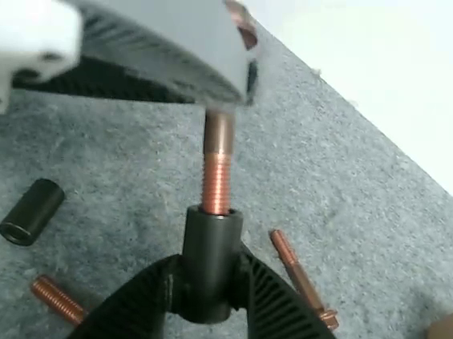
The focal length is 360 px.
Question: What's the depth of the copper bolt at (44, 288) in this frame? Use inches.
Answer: 6.7 inches

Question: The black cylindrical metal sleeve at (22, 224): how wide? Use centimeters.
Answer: 1.8 centimeters

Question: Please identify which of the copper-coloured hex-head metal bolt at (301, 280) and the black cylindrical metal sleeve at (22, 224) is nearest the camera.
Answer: the black cylindrical metal sleeve

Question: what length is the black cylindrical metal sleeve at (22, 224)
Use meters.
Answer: 0.037 meters

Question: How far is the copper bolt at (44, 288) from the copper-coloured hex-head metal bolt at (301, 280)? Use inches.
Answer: 5.9 inches

